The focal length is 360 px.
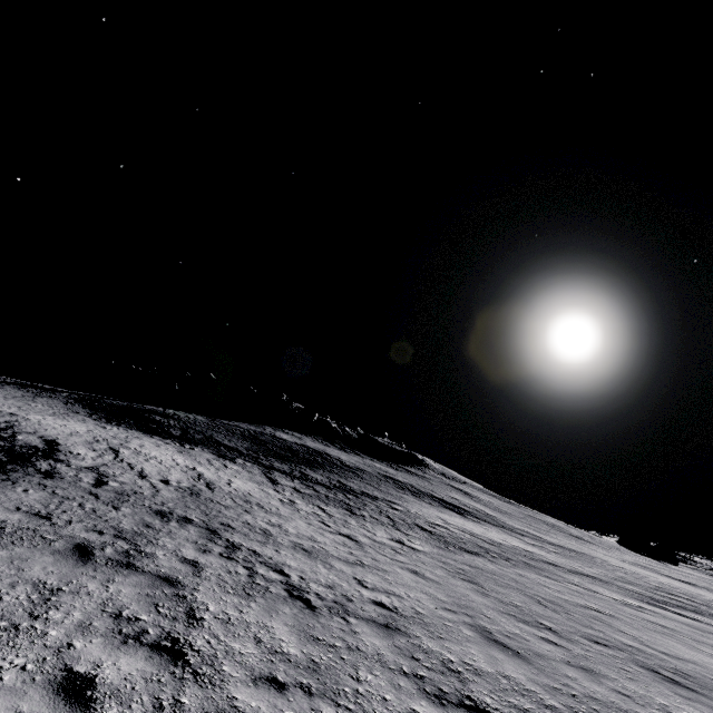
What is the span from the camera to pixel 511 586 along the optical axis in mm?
13125

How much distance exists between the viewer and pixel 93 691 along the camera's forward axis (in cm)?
347

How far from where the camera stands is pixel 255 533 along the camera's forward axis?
11234 mm

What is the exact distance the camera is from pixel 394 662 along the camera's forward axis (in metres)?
5.47

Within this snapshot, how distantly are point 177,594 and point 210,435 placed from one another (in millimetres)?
33512

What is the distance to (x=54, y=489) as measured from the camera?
33.8 ft

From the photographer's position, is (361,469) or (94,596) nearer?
(94,596)

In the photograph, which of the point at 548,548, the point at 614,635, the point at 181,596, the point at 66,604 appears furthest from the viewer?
the point at 548,548

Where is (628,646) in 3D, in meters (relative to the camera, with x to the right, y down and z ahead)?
(7.16, 7.63, 9.37)

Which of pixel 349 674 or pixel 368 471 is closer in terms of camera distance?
pixel 349 674

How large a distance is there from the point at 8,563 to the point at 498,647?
8.72 meters

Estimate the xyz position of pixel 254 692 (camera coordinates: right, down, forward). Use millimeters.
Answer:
(-1150, 3791, 4023)

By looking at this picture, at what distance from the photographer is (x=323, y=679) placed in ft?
15.1

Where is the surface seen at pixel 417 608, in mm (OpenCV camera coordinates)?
(1381, 5740, 8109)

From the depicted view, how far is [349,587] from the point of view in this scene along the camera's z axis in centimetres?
836

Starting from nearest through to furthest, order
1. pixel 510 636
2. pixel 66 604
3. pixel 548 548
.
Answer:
pixel 66 604
pixel 510 636
pixel 548 548

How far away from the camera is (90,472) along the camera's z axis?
13781 millimetres

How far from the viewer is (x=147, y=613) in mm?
5078

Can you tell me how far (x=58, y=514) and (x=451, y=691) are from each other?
8.96 meters

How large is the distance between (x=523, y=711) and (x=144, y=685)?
5.00 m

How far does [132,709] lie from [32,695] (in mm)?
869

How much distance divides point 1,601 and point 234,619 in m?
2.96

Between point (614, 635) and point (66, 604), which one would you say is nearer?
point (66, 604)
